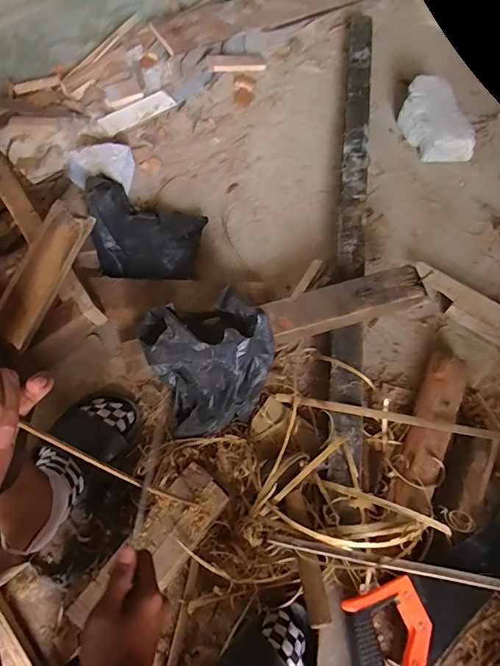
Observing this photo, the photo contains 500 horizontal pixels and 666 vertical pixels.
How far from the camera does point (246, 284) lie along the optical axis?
0.793 meters

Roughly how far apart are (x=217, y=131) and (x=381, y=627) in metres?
1.005

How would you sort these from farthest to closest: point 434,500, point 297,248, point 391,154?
point 391,154 > point 297,248 > point 434,500

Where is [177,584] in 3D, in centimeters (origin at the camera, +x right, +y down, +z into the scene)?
(-10.6, 36.6, 63.2)

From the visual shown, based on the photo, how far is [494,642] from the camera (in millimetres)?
620

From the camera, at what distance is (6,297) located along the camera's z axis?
66.1cm

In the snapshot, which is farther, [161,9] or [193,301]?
[161,9]

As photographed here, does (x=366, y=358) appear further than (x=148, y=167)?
No

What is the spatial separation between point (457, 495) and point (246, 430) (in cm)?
33.5

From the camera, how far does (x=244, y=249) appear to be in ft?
2.868

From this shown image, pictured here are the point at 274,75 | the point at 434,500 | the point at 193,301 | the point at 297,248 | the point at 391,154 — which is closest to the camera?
the point at 434,500

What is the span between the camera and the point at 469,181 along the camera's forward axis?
0.974 metres

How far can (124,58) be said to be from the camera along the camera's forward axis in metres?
1.068

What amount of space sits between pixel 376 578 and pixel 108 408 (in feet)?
1.580

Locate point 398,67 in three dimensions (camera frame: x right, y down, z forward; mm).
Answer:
(382, -680, 1110)

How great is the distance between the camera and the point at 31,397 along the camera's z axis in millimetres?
324

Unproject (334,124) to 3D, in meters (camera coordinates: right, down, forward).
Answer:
(0.196, -0.486, 1.009)

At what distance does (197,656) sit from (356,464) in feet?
1.143

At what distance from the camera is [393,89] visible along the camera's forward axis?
1082 millimetres

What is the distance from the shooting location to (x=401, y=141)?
1.007 m

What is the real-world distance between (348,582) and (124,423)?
402mm

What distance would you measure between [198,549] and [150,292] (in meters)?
0.434

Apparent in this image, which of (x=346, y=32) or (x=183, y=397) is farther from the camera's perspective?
(x=346, y=32)
